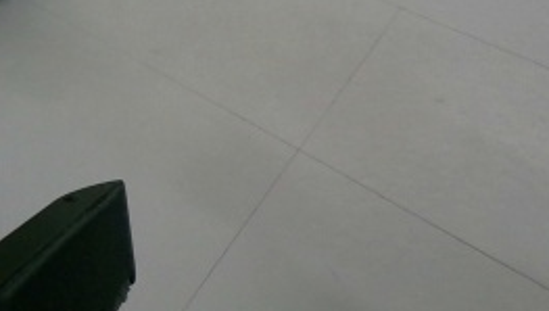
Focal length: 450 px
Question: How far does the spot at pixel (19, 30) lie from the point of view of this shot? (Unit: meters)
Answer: 0.268 meters.

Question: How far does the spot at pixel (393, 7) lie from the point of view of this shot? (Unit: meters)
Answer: 0.229 meters.

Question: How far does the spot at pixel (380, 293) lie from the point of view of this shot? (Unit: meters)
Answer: 0.172 meters.

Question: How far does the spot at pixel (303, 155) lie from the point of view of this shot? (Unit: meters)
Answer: 0.203 meters.

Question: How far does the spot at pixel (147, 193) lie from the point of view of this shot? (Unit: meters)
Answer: 0.209 meters.

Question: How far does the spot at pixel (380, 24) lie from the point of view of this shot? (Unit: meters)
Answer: 0.226 meters.

